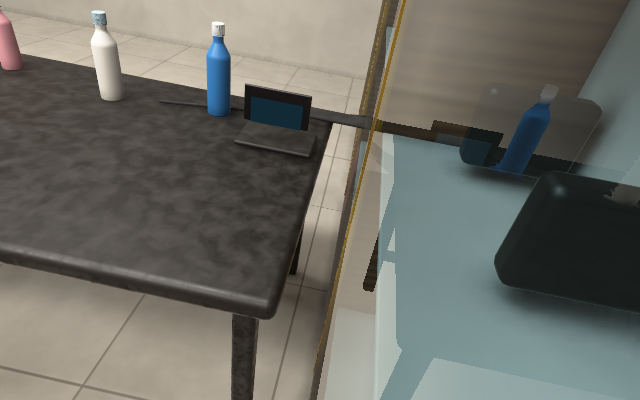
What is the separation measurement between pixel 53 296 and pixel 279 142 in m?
1.120

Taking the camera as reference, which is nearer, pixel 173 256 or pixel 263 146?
pixel 173 256

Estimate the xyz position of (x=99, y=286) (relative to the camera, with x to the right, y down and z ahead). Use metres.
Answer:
(-0.884, 0.347, 1.550)

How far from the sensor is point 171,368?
52.12 inches

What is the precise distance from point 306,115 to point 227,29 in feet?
11.590

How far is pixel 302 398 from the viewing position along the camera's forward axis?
1.305m

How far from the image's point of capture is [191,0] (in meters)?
3.945

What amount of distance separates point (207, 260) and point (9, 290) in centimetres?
125.2

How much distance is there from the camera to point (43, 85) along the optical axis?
1.222 metres

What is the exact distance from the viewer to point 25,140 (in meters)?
0.961

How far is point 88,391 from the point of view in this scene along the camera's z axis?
1.226 metres

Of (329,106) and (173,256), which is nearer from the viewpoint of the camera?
(173,256)

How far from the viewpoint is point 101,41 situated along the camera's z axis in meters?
1.098

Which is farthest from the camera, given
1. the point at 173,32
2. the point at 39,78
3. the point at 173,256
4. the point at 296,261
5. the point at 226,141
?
the point at 173,32

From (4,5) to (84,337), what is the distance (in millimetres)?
4721

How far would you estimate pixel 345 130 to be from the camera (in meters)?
3.052

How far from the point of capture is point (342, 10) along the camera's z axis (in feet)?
12.435

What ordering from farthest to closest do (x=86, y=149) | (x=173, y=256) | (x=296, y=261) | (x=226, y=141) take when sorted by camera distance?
1. (x=296, y=261)
2. (x=226, y=141)
3. (x=86, y=149)
4. (x=173, y=256)

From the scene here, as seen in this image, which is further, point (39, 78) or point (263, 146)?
point (39, 78)

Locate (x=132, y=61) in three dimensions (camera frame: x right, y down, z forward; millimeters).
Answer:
(-1745, -1289, 3600)

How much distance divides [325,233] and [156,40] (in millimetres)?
3427

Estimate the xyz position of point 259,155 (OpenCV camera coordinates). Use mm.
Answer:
(-166, -122, 1064)

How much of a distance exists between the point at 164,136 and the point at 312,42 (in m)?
3.288
